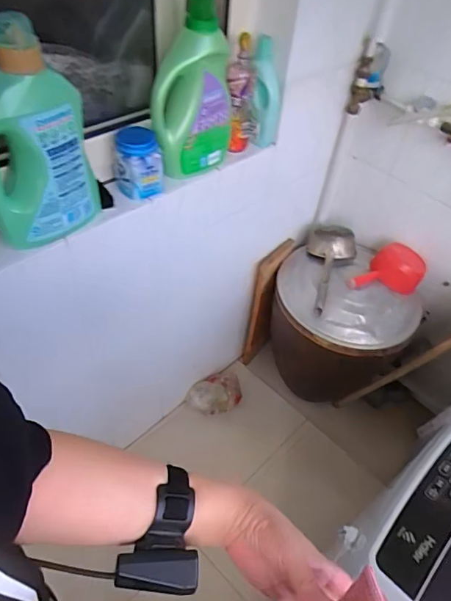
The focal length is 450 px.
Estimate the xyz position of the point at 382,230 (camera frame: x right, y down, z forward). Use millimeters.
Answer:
(531, -237, 1501)

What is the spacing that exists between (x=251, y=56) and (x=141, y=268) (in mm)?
529

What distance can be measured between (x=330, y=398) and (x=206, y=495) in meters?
1.312

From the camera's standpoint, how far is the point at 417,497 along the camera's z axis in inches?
23.74

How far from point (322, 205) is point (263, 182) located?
0.469 metres

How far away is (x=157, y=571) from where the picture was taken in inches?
14.42

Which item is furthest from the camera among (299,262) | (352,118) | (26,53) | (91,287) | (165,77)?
(299,262)

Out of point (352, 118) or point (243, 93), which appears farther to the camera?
point (352, 118)

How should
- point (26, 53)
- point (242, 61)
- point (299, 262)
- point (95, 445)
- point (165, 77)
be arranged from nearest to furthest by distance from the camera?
point (95, 445)
point (26, 53)
point (165, 77)
point (242, 61)
point (299, 262)

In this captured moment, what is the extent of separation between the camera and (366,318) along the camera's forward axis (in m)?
1.290

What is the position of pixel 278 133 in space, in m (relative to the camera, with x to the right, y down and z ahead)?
(0.137, -0.428, 1.169)

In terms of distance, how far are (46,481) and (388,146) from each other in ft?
4.162

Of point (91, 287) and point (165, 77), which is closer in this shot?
point (165, 77)

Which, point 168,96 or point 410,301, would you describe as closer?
point 168,96

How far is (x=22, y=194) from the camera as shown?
0.800m

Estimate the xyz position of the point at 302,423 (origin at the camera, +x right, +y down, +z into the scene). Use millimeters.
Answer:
(285, 451, 1605)

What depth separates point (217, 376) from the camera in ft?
5.214

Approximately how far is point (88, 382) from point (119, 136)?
0.813 metres

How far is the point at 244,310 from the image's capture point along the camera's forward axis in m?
1.614

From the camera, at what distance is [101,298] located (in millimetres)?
1167

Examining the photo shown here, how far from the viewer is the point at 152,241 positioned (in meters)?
1.053

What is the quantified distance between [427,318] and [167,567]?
53.79 inches

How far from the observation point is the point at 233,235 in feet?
4.504
